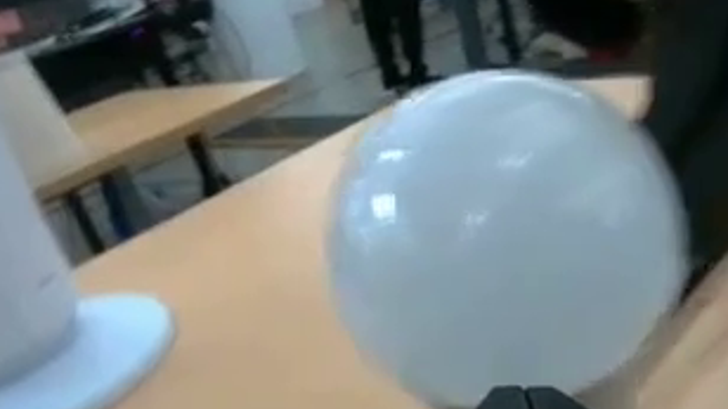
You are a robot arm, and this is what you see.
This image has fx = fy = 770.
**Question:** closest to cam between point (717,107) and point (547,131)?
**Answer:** Point (547,131) is the nearer one.

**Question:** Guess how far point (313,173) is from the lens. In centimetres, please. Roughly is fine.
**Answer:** 117cm, roughly.

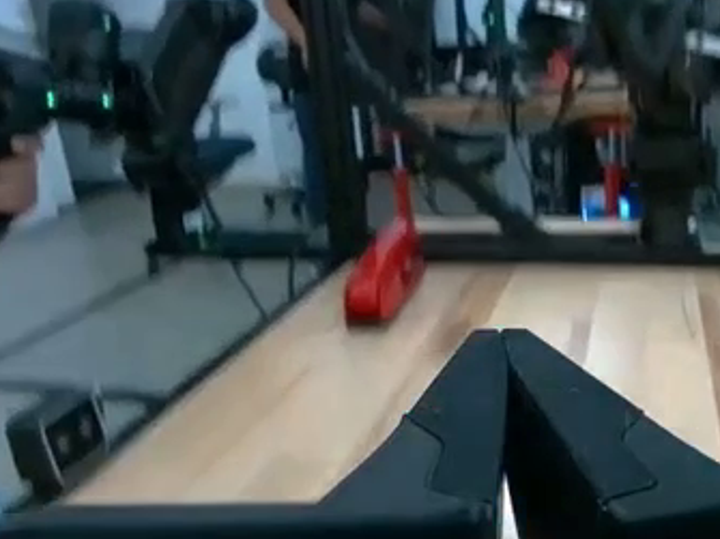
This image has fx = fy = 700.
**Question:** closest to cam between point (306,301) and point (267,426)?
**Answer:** Point (267,426) is the nearer one.

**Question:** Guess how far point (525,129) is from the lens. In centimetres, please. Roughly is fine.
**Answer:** 223cm, roughly.

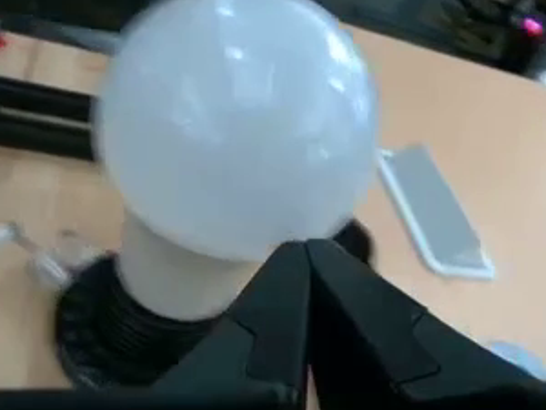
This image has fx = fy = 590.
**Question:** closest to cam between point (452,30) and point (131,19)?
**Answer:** Point (131,19) is the nearer one.

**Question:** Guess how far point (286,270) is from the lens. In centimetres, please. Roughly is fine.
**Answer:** 9cm, roughly.

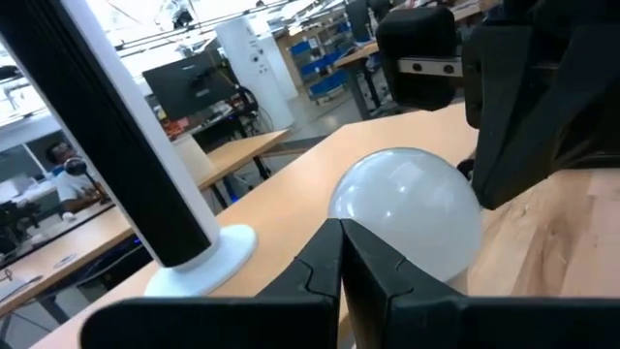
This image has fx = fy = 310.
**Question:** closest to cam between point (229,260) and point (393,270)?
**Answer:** Point (393,270) is the nearer one.

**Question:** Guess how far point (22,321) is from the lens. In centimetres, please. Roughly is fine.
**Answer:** 222cm, roughly.

